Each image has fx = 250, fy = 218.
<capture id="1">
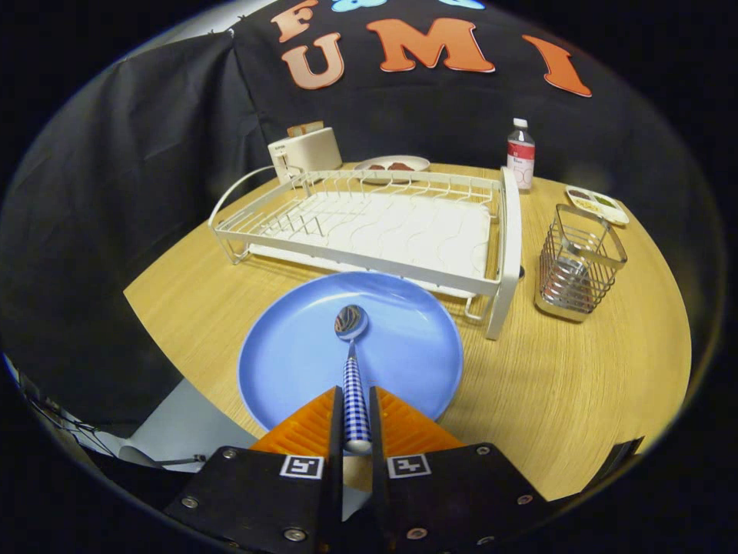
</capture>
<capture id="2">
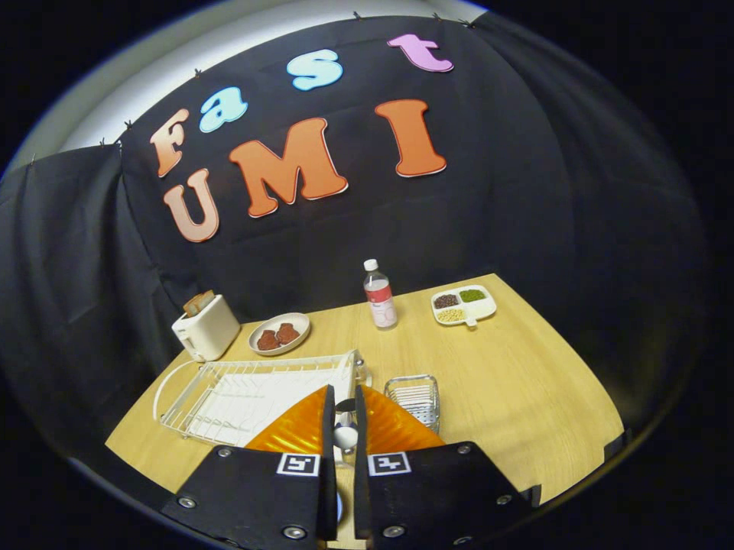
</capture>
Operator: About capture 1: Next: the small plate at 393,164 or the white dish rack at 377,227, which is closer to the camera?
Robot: white dish rack
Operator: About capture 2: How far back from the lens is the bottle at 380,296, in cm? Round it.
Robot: 55
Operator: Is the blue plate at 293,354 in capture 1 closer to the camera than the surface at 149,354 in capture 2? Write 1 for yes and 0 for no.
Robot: 1
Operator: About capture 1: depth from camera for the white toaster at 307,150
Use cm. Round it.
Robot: 53
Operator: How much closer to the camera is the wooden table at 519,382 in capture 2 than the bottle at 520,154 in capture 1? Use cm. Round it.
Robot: 6
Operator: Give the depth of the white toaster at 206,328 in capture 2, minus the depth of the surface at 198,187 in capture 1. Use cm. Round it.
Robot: -21
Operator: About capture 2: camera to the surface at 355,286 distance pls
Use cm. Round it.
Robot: 80
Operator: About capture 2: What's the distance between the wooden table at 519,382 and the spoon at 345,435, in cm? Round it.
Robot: 36
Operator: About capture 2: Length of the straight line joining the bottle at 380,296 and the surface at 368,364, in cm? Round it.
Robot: 17
